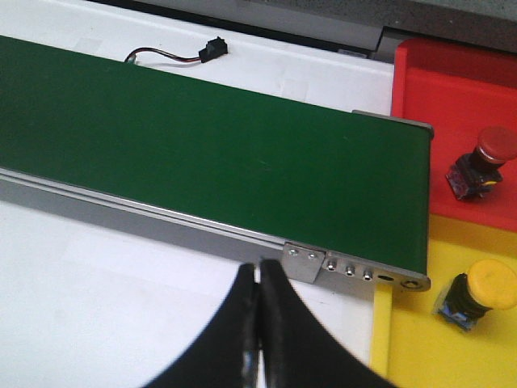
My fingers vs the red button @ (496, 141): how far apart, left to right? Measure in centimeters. 21.2 right
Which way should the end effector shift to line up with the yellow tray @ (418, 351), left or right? right
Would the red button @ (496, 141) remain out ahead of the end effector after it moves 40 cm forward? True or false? False
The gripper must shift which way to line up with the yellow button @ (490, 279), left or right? right
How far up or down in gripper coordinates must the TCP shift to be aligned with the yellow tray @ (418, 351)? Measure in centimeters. 17.8 down
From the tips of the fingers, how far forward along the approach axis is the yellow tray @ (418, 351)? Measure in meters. 0.169
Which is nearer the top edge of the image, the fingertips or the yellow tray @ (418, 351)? The fingertips
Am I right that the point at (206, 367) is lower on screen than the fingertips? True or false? True
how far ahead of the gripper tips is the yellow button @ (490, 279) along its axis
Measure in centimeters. 15.6
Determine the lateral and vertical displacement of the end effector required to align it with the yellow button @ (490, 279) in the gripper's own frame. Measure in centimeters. 16.9 right and 9.8 down
